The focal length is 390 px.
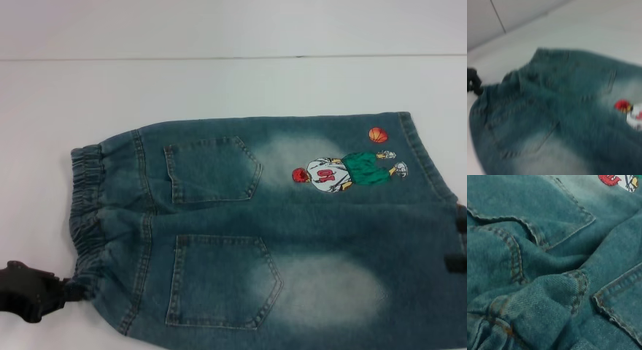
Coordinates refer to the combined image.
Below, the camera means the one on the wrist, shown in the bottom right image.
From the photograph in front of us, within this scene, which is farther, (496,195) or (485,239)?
(496,195)

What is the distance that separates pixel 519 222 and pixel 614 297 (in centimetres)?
9.5

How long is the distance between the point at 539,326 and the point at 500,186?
0.164 m

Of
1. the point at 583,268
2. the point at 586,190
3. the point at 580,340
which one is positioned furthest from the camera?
the point at 586,190

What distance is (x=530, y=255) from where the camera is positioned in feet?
0.945

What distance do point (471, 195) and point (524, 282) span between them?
9.8 centimetres

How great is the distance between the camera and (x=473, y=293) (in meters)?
0.247

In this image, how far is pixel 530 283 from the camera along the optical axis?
267mm

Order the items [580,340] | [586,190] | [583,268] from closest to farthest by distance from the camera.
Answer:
[580,340]
[583,268]
[586,190]

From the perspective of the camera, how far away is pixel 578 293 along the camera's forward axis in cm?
28.6

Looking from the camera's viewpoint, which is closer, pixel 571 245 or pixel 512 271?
pixel 512 271

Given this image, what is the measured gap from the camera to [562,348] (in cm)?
24.3

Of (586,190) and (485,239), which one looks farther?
(586,190)

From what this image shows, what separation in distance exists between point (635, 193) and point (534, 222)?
0.609ft

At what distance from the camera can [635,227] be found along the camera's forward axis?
36.5 cm

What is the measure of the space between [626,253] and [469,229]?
138mm

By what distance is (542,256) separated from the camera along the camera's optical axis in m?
0.296

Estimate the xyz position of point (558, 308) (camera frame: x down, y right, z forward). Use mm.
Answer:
(30, 3, 253)

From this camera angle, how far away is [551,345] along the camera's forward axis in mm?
239

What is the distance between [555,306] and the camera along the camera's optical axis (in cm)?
25.3

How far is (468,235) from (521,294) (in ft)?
0.207

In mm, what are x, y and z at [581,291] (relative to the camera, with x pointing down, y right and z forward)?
(21, 20, 289)

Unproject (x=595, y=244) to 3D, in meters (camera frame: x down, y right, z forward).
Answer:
(-0.016, 0.035, 0.351)
